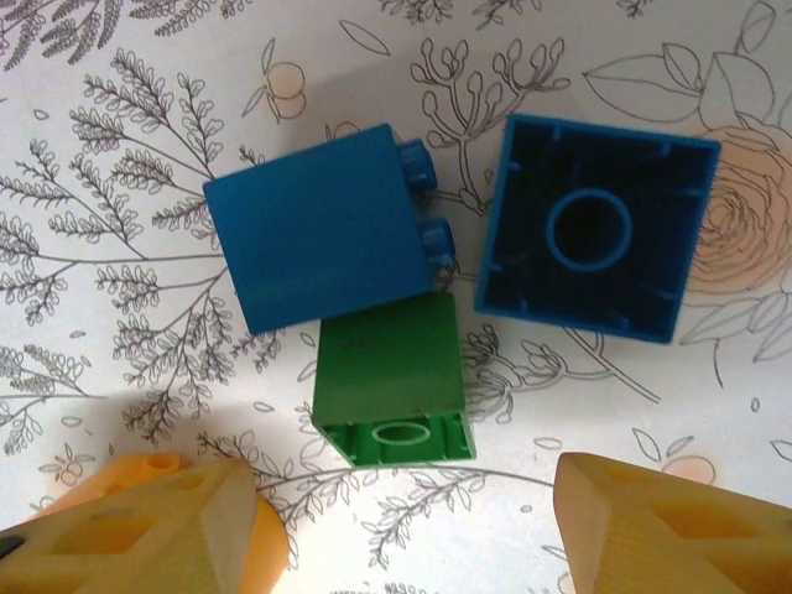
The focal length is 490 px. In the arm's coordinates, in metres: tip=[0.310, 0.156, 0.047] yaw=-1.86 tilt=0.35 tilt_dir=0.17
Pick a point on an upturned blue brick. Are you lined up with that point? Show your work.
Upturned blue brick: at (594, 230)
Going straight down, the gripper lands at: (416, 442)
Error right in the picture ~ 0.033 m
Error up in the picture ~ 0.047 m
Picture right, in the arm's axes = (cos(yaw), sin(yaw)) = (cos(-1.86), sin(-1.86)) = (-0.285, -0.958)
Picture up, in the arm's axes = (-sin(yaw), cos(yaw)) = (0.958, -0.285)
Move = error right * picture right + error up * picture up = 0.033 * (-0.285, -0.958) + 0.047 * (0.958, -0.285) = (0.036, -0.045) m
Goal = tip + move = (0.310, 0.156) + (0.036, -0.045) = (0.346, 0.111) m
Distance to move = sqrt(0.036**2 + (-0.045)**2) = 0.058 m
Lined up (within 0.02 m)? 0.058 >= 0.02, so no
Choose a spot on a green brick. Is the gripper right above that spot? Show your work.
Green brick: at (394, 389)
Going straight down, the gripper lands at: (416, 442)
Error right in the picture ~ -0.004 m
Error up in the picture ~ 0.017 m
Picture right, in the arm's axes = (cos(yaw), sin(yaw)) = (cos(-1.86), sin(-1.86)) = (-0.285, -0.958)
Picture up, in the arm's axes = (-sin(yaw), cos(yaw)) = (0.958, -0.285)
Move = error right * picture right + error up * picture up = -0.004 * (-0.285, -0.958) + 0.017 * (0.958, -0.285) = (0.017, -0.001) m
Goal = tip + move = (0.310, 0.156) + (0.017, -0.001) = (0.327, 0.155) m
Distance to move = sqrt(0.017**2 + (-0.001)**2) = 0.017 m
Lined up (within 0.02 m)? 0.017 < 0.02, so yes
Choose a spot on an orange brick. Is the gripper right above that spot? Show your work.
Orange brick: at (274, 551)
Going straight down, the gripper lands at: (416, 442)
Error right in the picture ~ -0.042 m
Error up in the picture ~ -0.039 m
Picture right, in the arm's axes = (cos(yaw), sin(yaw)) = (cos(-1.86), sin(-1.86)) = (-0.285, -0.958)
Picture up, in the arm's axes = (-sin(yaw), cos(yaw)) = (0.958, -0.285)
Move = error right * picture right + error up * picture up = -0.042 * (-0.285, -0.958) + (-0.039) * (0.958, -0.285) = (-0.025, 0.051) m
Goal = tip + move = (0.310, 0.156) + (-0.025, 0.051) = (0.285, 0.207) m
Distance to move = sqrt((-0.025)**2 + 0.051**2) = 0.057 m
Lined up (within 0.02 m)? 0.057 >= 0.02, so no
